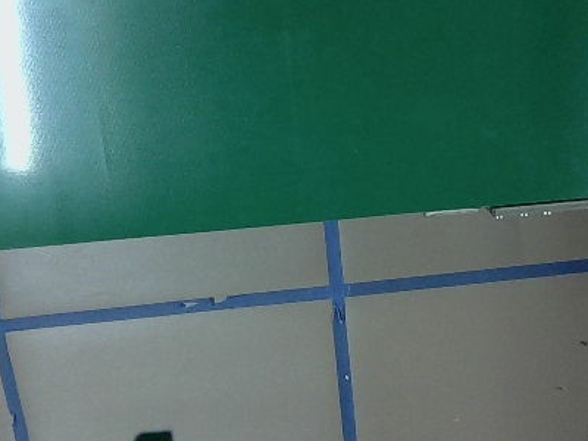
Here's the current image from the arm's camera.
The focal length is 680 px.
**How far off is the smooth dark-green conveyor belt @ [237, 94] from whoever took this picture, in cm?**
38.0 cm

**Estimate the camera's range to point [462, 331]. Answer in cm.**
49.5 cm

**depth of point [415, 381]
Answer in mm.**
507 mm

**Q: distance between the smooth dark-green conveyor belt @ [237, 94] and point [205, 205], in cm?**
6.6 cm

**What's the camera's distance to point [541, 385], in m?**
0.506 m

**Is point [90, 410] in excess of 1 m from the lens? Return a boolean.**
false

